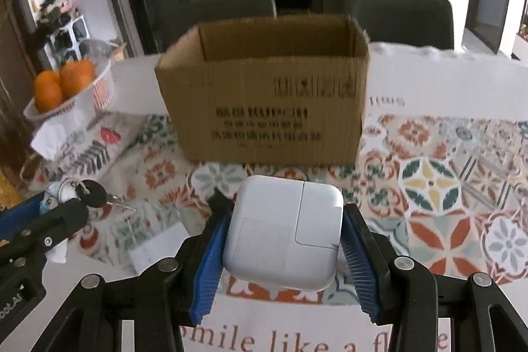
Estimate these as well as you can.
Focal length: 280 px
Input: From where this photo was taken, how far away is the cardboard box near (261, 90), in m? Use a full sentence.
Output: In camera coordinates, the cardboard box near (261, 90) has a depth of 0.276 meters.
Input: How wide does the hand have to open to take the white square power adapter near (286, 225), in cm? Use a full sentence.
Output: A gripper closing on the white square power adapter near (286, 225) needs an opening of about 4.1 centimeters.
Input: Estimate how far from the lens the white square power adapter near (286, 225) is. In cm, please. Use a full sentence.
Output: The camera sees the white square power adapter near (286, 225) at a depth of 10.0 centimeters.
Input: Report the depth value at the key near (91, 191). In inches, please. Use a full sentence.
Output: Along the camera's viewing axis, the key near (91, 191) is 5.2 inches out.
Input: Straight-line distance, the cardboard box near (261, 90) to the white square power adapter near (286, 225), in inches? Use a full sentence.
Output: As the crow flies, the cardboard box near (261, 90) to the white square power adapter near (286, 225) is 7.7 inches.
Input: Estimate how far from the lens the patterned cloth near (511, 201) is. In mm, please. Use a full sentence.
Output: The camera is separated from the patterned cloth near (511, 201) by 268 millimeters.
